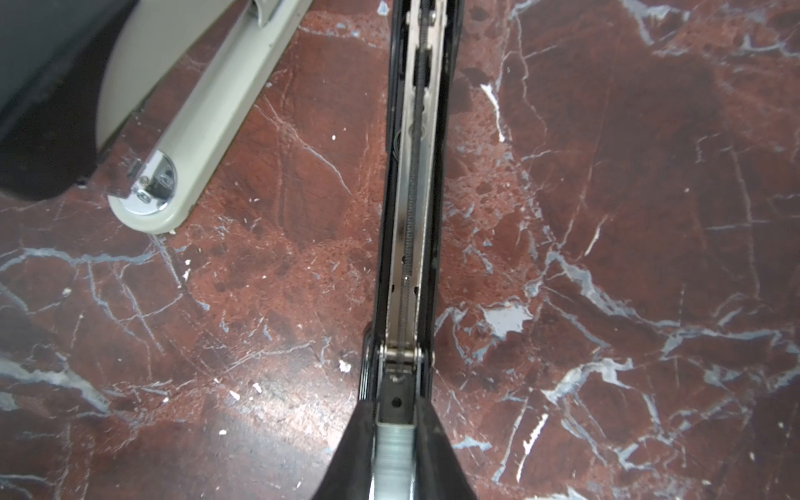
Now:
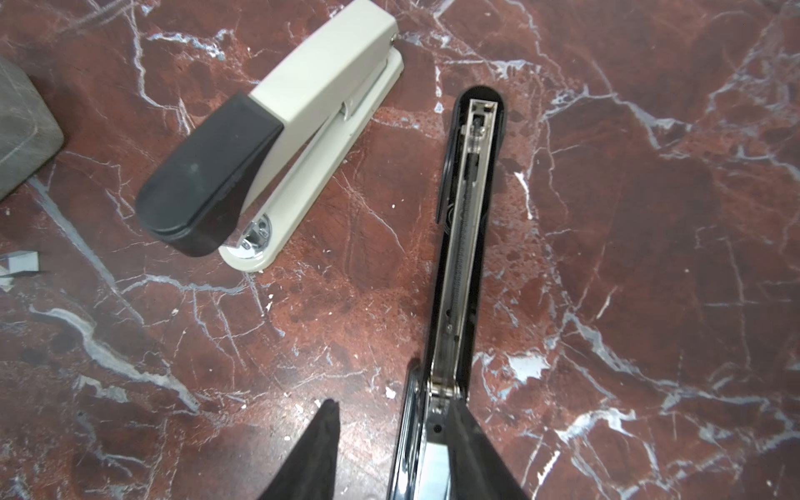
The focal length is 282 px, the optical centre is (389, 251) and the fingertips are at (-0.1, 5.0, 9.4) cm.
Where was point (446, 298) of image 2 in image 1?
[398, 243]
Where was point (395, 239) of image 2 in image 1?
[339, 178]
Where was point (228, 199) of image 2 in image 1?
[56, 103]
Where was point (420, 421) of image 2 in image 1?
[373, 397]
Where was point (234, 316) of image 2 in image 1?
[143, 290]
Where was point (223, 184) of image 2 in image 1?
[37, 76]
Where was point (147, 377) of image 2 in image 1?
[39, 376]
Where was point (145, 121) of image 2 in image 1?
out of view
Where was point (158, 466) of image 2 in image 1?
[64, 483]
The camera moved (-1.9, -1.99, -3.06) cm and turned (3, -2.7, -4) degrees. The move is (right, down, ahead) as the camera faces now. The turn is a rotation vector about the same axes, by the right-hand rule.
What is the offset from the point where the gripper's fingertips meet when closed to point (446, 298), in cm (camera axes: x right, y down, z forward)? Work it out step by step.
In image 1: (398, 243)
Lens distortion: small
Corrected for the turn = (398, 243) rotated by (-3, 2.7, 4) degrees = (411, 259)
Disparity in y = 259 − 298 = -39 px
Pixels from centre = 259 − 251 = 8 px
Depth = (focal length × move down − pixels from centre × move ahead) / disparity = (282 × (-1.99) − 8 × (-3.06)) / (-39) = (-561.18 − (-24.48)) / (-39) = -536.7 / (-39) = 13.8 cm
Right of the camera ≈ 2.7 cm
Down from the camera ≈ 2.1 cm
From the fingertips = (right, down, depth) − fingertips = (2.7, 2.1, 13.8) − (-0.1, 5.0, 9.4) = (2.8, -2.9, 4.4) cm
Between the fingers? no
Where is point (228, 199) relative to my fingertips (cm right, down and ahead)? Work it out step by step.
In image 1: (56, 103)
Lens distortion: small
Corrected for the turn = (56, 103) rotated by (-3, 2.7, 4) degrees = (104, 108)
Disparity in x = 104 − 228 = -124 px
Pixels from centre = 104 − 389 = -285 px
Depth = (focal length × move right − pixels from centre × move ahead) / disparity = (282 × (-1.9) − (-285) × (-3.06)) / (-124) = (-535.8 − 872.1) / (-124) = -1407.9 / (-124) = 11.4 cm
Right of the camera = (x − centre x) × depth / focal length = (228 − 389) × 11.4 / 282 = -6.5 cm
Down from the camera = (y − centre y) × depth / focal length = (199 − 251) × 11.4 / 282 = -2.1 cm
From the fingertips = (right, down, depth) − fingertips = (-6.5, -2.1, 11.4) − (-0.1, 5.0, 9.4) = (-6.4, -7.1, 2.0) cm
Between the fingers? no
